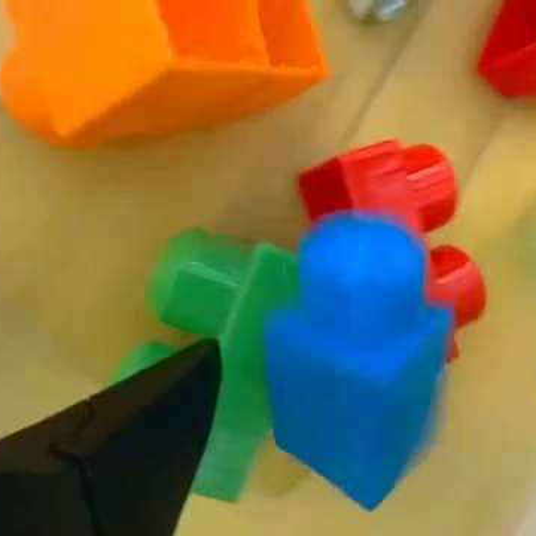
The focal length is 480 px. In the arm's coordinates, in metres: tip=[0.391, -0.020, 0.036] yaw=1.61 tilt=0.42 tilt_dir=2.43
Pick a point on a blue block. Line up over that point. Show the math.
Blue block: pixel (356, 343)
Spot straight below the gripper: (383, 357)
Error right in the image ≈ -0.011 m
Error up in the image ≈ 0.006 m
Image right, in the arm's axes = (cos(yaw), sin(yaw)) = (cos(1.61), sin(1.61)) = (-0.039, 0.999)
Image up, in the arm's axes = (-sin(yaw), cos(yaw)) = (-0.999, -0.039)
Move = error right × image right + error up × image up = -0.011 × (-0.039, 0.999) + 0.006 × (-0.999, -0.039) = (-0.006, -0.011) m
New position = tip + move = (0.391, -0.020) + (-0.006, -0.011) = (0.385, -0.031) m
Length of the move = √((-0.006)² + (-0.011)²) = 0.013 m
Lined up before moving (within 0.02 m)? 0.013 < 0.02, so yes
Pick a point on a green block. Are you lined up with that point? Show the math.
Green block: pixel (224, 280)
Spot straight below the gripper: (383, 357)
Error right in the image ≈ -0.034 m
Error up in the image ≈ 0.017 m
Image right, in the arm's axes = (cos(yaw), sin(yaw)) = (cos(1.61), sin(1.61)) = (-0.039, 0.999)
Image up, in the arm's axes = (-sin(yaw), cos(yaw)) = (-0.999, -0.039)
Move = error right × image right + error up × image up = -0.034 × (-0.039, 0.999) + 0.017 × (-0.999, -0.039) = (-0.016, -0.035) m
New position = tip + move = (0.391, -0.020) + (-0.016, -0.035) = (0.375, -0.055) m
Length of the move = √((-0.016)² + (-0.035)²) = 0.038 m
Lined up (within 0.02 m)? 0.038 ≥ 0.02, so no
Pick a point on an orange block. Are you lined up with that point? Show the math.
Orange block: pixel (124, 67)
Spot straight below the gripper: (383, 357)
Error right in the image ≈ -0.053 m
Error up in the image ≈ 0.059 m
Image right, in the arm's axes = (cos(yaw), sin(yaw)) = (cos(1.61), sin(1.61)) = (-0.039, 0.999)
Image up, in the arm's axes = (-sin(yaw), cos(yaw)) = (-0.999, -0.039)
Move = error right × image right + error up × image up = -0.053 × (-0.039, 0.999) + 0.059 × (-0.999, -0.039) = (-0.057, -0.055) m
New position = tip + move = (0.391, -0.020) + (-0.057, -0.055) = (0.334, -0.075) m
Length of the move = √((-0.057)² + (-0.055)²) = 0.079 m
Lined up (within 0.02 m)? 0.079 ≥ 0.02, so no
